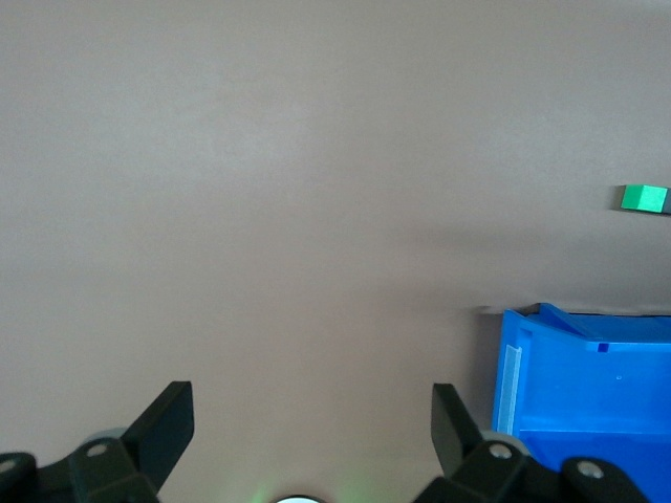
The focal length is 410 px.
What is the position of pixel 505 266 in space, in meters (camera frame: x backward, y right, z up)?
(-0.626, 0.259, -0.017)

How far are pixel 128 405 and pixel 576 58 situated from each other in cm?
88.1

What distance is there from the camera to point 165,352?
2.182 ft

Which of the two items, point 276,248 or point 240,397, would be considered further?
point 240,397

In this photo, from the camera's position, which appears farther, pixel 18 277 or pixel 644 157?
pixel 18 277

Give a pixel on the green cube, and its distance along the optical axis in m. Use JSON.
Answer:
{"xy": [642, 198], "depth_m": 0.571}

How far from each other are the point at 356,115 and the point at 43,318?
0.60m

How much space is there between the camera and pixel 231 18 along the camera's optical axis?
56.8cm

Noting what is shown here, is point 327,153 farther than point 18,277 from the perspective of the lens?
No

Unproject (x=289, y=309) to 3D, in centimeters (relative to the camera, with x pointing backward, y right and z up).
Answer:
(-64.7, -7.7, -8.6)

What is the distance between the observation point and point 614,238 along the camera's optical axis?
2.015 ft

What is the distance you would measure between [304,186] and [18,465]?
21.06 inches

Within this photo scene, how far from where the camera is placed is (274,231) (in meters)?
0.62

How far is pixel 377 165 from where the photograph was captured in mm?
602

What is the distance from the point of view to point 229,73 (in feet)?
1.91

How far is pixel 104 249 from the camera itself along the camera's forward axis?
63.6 cm

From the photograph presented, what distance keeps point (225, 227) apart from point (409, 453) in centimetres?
48.5

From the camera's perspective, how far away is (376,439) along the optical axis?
686 mm
